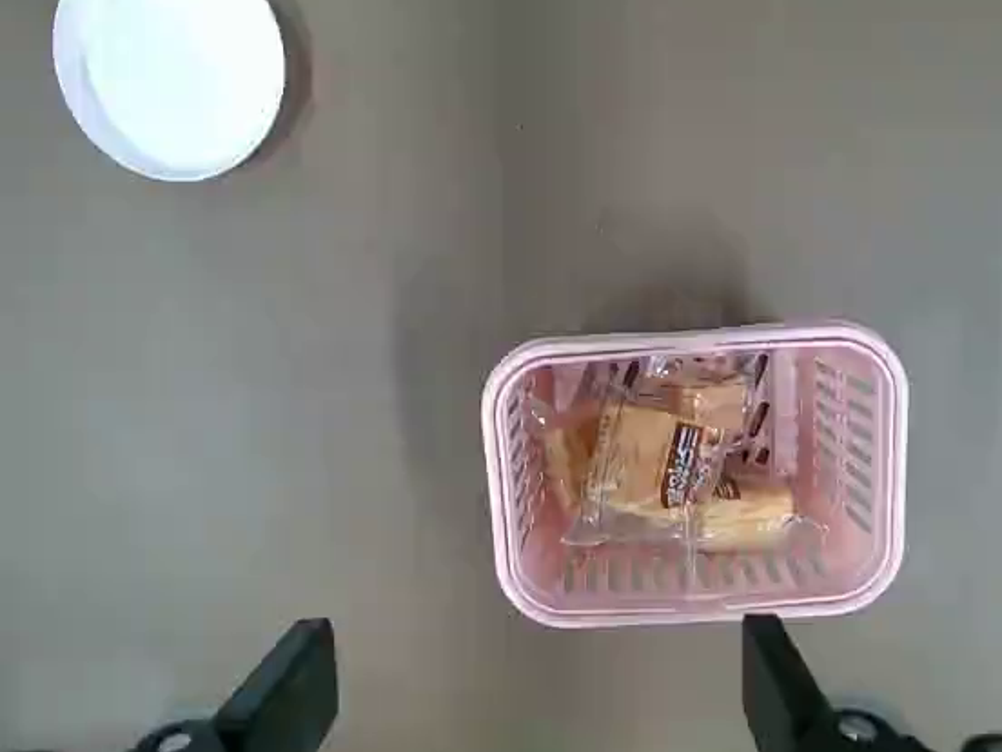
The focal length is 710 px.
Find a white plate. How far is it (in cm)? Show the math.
Position in the image: (167, 42)
Opposite edges: (55, 58), (284, 58)
Size in the image = 284 - 55 = 229 px
True size ≈ 18.6 cm
Distance from the camera = focal length × true size / size in the image = 710 × 18.6 / 229 = 57.7 cm
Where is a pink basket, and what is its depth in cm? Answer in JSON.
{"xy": [832, 433], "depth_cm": 53.9}
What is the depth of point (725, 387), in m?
0.537
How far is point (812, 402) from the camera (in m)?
0.572
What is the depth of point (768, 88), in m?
0.556
